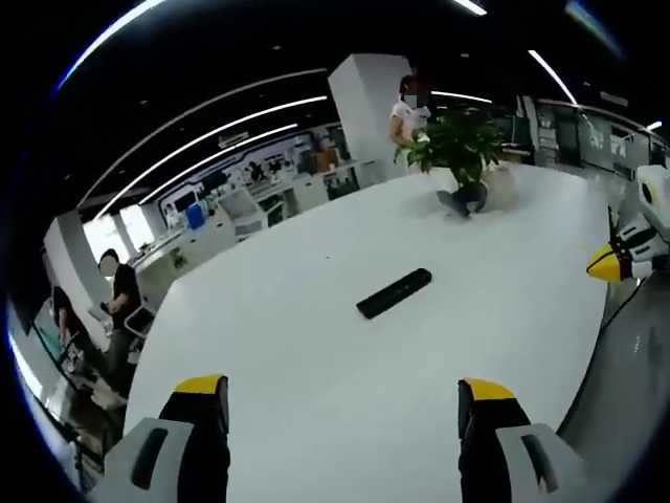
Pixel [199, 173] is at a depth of 3.832m.
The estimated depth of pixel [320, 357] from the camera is 0.320m.
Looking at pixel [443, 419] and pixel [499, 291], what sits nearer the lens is pixel [443, 419].
